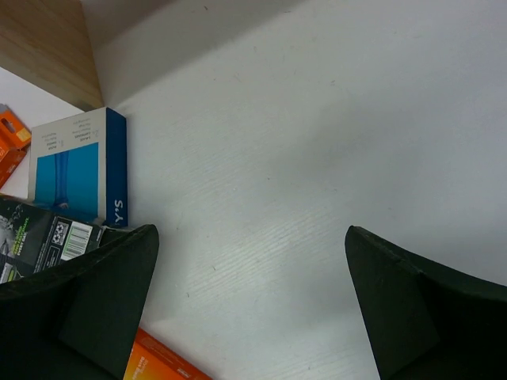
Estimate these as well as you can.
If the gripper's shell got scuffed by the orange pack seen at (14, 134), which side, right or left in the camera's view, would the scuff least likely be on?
right
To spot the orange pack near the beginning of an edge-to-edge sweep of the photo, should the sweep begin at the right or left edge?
left
